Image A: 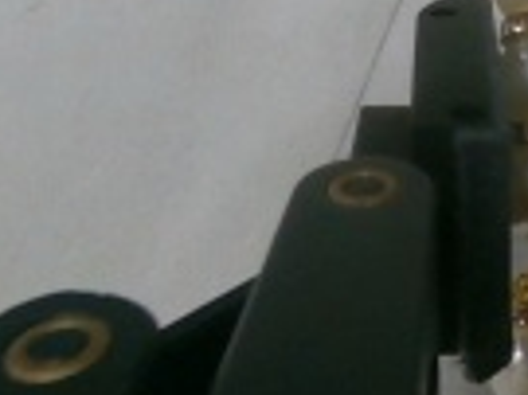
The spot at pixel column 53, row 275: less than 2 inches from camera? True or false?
false

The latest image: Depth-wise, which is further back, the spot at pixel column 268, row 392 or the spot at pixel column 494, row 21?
the spot at pixel column 494, row 21

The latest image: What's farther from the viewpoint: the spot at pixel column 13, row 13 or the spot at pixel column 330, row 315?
the spot at pixel column 13, row 13

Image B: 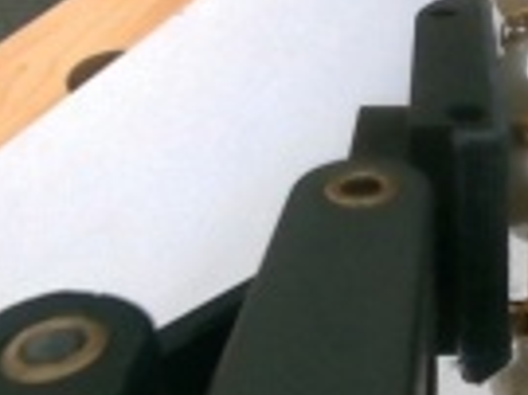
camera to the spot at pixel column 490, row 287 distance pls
approximately 3.4 inches

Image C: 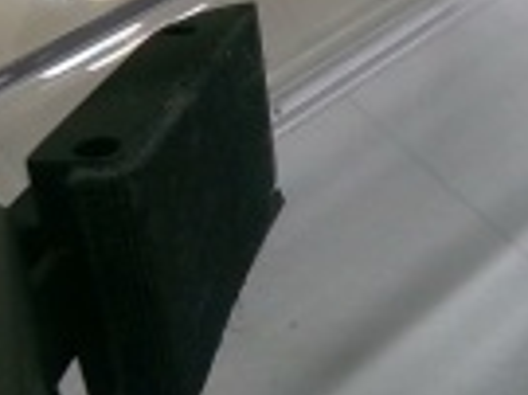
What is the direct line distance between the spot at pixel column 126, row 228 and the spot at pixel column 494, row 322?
approximately 3.5 inches

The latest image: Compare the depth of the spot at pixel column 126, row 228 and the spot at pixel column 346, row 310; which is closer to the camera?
the spot at pixel column 126, row 228

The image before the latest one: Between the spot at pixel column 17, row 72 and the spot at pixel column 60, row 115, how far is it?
approximately 3.3 inches

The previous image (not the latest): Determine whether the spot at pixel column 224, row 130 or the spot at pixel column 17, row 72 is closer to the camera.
the spot at pixel column 224, row 130

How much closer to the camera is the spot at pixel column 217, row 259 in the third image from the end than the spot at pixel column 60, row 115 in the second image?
14.8 inches

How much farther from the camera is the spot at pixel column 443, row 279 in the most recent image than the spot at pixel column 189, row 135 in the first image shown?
1.1 inches

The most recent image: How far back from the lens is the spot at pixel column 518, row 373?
approximately 5.7 inches

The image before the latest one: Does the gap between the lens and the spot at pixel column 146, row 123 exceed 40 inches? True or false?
false

